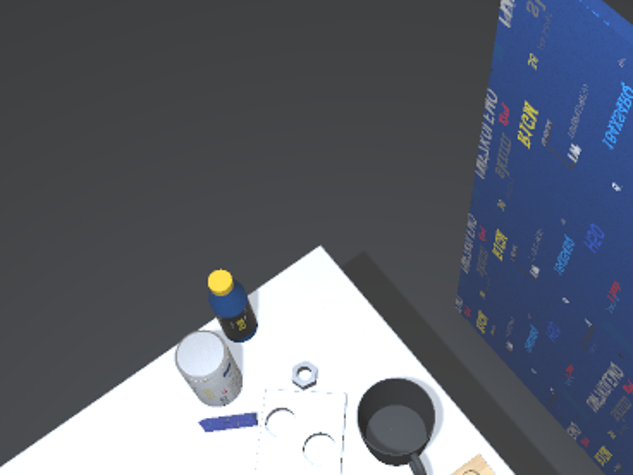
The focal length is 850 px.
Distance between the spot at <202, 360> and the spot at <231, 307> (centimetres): 7.9
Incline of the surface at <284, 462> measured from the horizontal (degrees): 0
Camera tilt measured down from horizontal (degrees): 62
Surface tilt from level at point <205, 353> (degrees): 0
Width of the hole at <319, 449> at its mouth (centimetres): 4.4
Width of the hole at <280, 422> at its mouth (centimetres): 4.1
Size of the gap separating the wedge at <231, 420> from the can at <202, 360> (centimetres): 1.3
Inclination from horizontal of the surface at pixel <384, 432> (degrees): 0
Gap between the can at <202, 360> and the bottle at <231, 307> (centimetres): 3.0
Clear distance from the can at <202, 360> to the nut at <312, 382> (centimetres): 6.7
